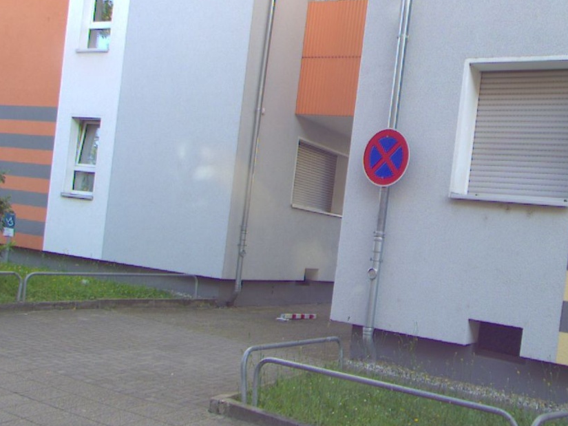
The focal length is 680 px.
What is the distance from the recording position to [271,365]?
24.6ft

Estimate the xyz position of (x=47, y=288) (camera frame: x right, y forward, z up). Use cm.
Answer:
(-343, 1066, -110)

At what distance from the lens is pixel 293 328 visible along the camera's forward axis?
35.1 ft

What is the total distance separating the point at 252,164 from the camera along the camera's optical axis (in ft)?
40.5

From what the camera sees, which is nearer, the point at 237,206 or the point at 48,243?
the point at 237,206

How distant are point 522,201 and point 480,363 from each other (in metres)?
1.64

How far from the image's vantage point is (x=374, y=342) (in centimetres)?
725

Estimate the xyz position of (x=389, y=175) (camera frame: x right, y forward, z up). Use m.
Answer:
(1.11, 7.06, 0.38)

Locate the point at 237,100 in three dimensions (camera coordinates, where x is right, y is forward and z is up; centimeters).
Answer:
(-74, 1228, 188)

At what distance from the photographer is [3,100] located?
51.6 feet

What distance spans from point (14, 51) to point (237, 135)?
625cm

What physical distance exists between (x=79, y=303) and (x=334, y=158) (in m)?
7.01

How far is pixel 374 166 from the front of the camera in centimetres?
720

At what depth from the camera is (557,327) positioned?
595 centimetres

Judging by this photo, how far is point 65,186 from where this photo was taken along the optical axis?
47.8 ft

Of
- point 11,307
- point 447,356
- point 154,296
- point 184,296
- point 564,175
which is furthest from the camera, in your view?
point 184,296

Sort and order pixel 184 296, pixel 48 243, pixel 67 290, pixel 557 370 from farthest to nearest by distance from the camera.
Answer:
pixel 48 243 → pixel 184 296 → pixel 67 290 → pixel 557 370

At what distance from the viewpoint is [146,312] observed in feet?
35.6

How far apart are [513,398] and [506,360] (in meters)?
0.45

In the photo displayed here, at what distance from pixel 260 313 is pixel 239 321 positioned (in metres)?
1.52

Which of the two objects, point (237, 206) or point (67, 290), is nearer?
point (67, 290)

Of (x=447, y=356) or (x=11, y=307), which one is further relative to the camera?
(x=11, y=307)

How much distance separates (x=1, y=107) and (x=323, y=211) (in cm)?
712
